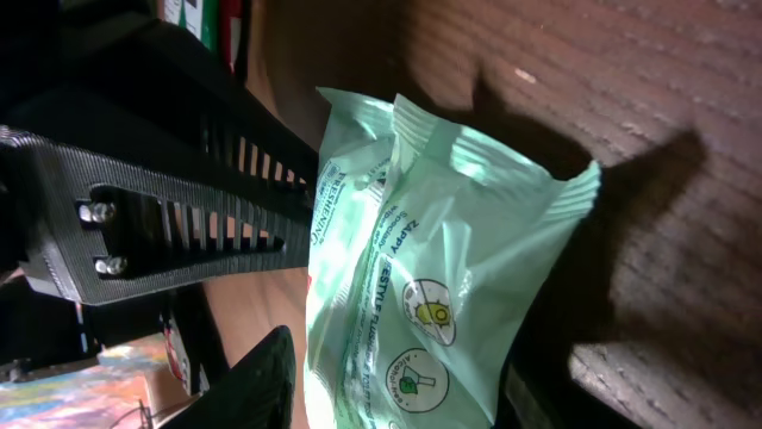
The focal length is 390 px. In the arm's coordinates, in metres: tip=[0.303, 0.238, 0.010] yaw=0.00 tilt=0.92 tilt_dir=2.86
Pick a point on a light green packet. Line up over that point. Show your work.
Light green packet: pixel (445, 221)
Spot straight below the gripper: (376, 354)
Offset right in the image ≈ 0.018 m
Offset up in the image ≈ 0.037 m
Image right, in the arm's axes = (cos(yaw), sin(yaw)) = (cos(0.00), sin(0.00)) = (1.000, 0.000)
Image up, in the arm's axes = (-sin(yaw), cos(yaw)) = (0.000, 1.000)
Move = offset right × image right + offset up × image up = 0.018 × (1.000, 0.000) + 0.037 × (0.000, 1.000) = (0.018, 0.037) m
Target = tip + move = (0.303, 0.238) + (0.018, 0.037) = (0.321, 0.275) m
Length of the move = √(0.018² + 0.037²) = 0.041 m
Lined up before the move (within 0.02 m)? 0.041 ≥ 0.02, so no
